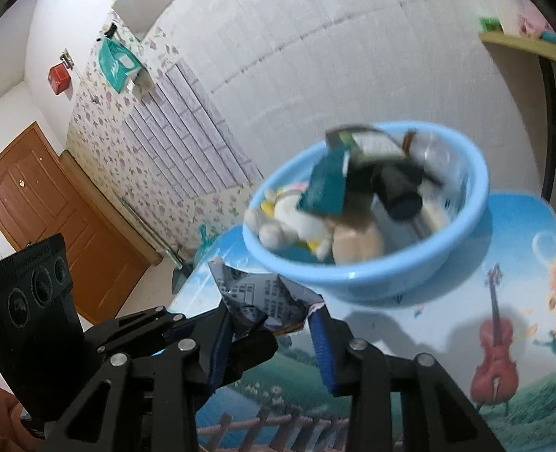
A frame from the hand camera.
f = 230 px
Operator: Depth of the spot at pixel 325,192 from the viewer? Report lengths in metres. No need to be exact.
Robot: Somewhere near 0.16 metres.
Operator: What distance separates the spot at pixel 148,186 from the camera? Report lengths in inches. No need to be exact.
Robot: Looks like 50 inches.
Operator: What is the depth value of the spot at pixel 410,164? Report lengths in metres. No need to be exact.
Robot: About 0.14 metres from the camera.
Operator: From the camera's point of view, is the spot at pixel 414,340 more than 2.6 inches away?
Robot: Yep
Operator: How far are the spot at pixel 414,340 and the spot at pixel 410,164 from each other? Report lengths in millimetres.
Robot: It comes to 138 millimetres.
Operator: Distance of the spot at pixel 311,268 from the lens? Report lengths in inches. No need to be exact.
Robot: The spot at pixel 311,268 sits about 6 inches away.
